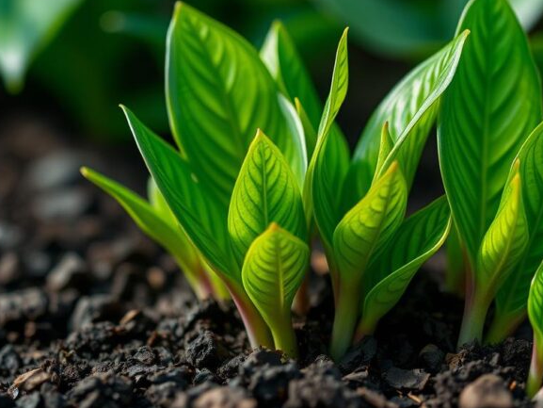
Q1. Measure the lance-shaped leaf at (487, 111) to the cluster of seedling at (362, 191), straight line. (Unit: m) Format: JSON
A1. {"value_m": 0.030}

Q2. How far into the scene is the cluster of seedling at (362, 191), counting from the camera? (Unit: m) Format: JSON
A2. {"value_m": 0.305}

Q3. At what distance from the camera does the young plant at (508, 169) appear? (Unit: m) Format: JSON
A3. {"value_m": 0.306}

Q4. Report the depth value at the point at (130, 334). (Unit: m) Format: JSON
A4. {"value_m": 0.325}

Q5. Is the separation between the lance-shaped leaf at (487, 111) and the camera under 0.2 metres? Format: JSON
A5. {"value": false}

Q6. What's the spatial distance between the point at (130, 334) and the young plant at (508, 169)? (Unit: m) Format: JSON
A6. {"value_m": 0.090}

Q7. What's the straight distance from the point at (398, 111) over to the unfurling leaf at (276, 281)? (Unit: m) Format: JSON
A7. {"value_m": 0.044}

